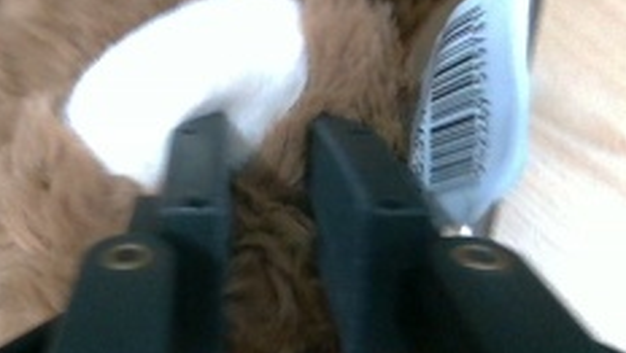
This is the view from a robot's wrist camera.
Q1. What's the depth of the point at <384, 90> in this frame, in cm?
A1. Close to 12.6 cm.

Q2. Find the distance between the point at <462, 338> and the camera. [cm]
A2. Depth: 6.6 cm.

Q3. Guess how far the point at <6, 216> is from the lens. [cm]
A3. It's about 10.6 cm away.

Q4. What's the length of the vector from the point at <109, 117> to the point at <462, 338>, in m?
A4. My estimate is 0.071 m.

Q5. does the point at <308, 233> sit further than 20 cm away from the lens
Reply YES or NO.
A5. NO

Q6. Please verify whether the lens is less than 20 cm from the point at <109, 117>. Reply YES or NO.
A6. YES

